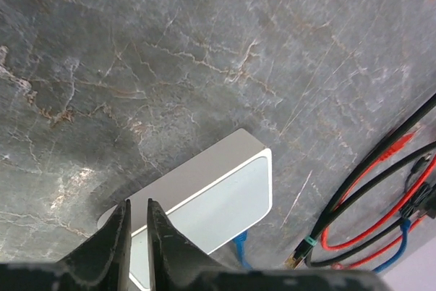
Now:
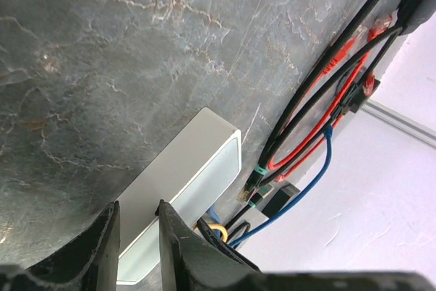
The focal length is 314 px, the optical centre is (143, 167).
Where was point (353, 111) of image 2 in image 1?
[431, 216]
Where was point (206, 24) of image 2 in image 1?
[263, 91]
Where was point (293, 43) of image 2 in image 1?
[343, 123]
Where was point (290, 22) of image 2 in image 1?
[339, 105]
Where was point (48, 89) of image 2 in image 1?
[153, 108]
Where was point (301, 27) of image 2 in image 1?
[352, 111]
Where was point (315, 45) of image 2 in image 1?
[370, 131]
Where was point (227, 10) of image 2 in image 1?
[281, 85]
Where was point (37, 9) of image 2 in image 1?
[160, 62]
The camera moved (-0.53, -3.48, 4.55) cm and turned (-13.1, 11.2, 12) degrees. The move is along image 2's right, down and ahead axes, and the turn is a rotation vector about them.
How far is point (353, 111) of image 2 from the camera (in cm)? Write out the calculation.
Match in image 1: (431, 216)
Lens distortion: small
With the camera's turn undone = (431, 216) rotated by (13.1, -11.2, -12) degrees = (333, 95)
Parallax in x = 333 - 353 = -20 px
Pixels from centre = 333 - 143 = 190 px
Depth = (focal length * move right - pixels from centre * move ahead) / parallax = (314 * (-0.53) - 190 * 4.55) / (-20) = (-166.42 - 864.5) / (-20) = -1030.92 / (-20) = 51.5 cm
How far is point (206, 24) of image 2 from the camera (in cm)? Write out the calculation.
Match in image 1: (263, 91)
Lens distortion: small
With the camera's turn undone = (263, 91) rotated by (13.1, -11.2, -12) degrees = (178, -3)
Parallax in x = 178 - 206 = -28 px
Pixels from centre = 178 - 143 = 35 px
Depth = (focal length * move right - pixels from centre * move ahead) / parallax = (314 * (-0.53) - 35 * 4.55) / (-28) = (-166.42 - 159.25) / (-28) = -325.67 / (-28) = 11.6 cm
